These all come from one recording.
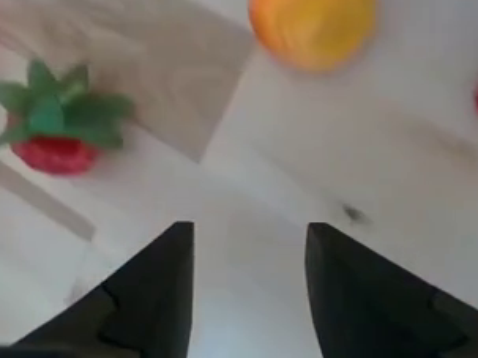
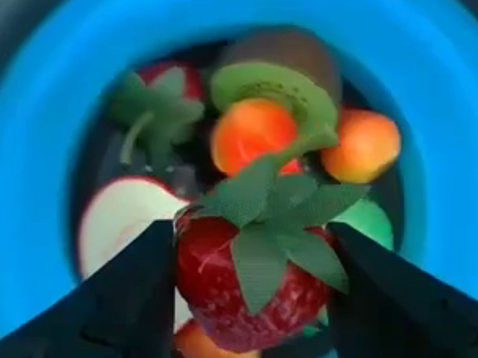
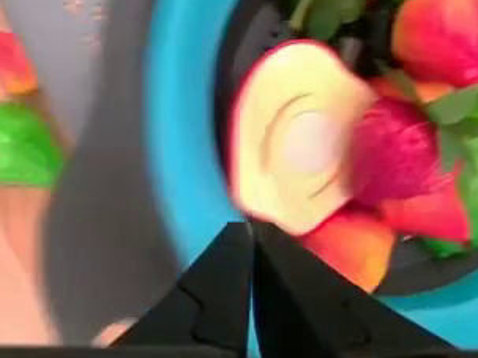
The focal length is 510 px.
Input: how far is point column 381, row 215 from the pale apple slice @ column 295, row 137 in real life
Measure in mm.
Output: 43 mm
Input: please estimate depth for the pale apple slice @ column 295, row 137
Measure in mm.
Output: 163 mm
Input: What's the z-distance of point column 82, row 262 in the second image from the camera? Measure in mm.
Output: 180 mm
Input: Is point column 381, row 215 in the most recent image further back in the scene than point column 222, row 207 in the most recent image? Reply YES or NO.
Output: YES
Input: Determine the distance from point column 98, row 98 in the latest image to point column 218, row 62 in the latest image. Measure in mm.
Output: 76 mm
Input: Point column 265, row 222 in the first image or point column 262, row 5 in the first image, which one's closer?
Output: Point column 262, row 5 in the first image
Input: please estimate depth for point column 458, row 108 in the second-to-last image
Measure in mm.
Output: 189 mm
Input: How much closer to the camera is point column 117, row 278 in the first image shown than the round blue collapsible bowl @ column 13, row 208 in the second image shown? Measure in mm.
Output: 81 mm
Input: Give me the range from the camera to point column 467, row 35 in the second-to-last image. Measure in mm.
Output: 174 mm
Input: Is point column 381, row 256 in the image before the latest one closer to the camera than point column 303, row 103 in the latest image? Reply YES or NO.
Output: YES
